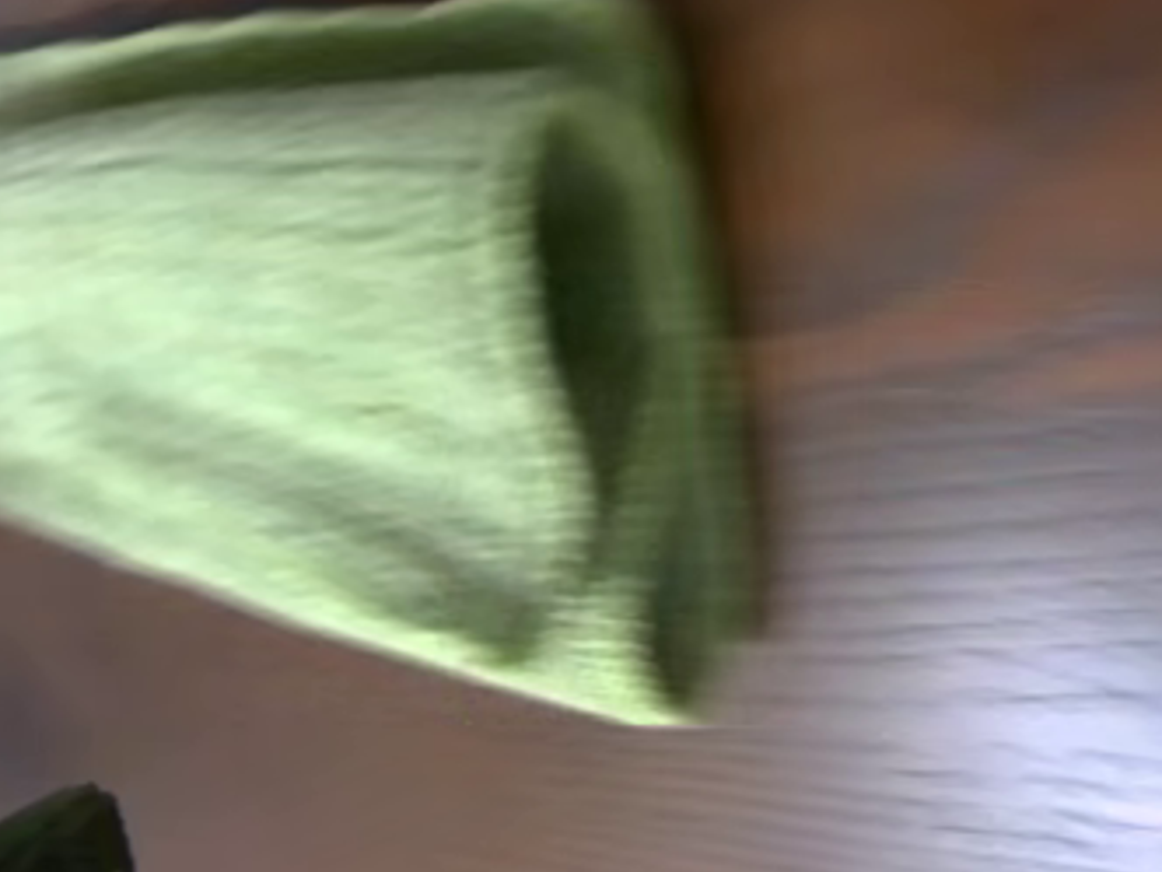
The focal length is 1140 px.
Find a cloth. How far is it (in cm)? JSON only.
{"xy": [288, 246], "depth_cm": 16.5}
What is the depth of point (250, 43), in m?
0.187
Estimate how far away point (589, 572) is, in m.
0.145
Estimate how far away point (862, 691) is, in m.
0.153
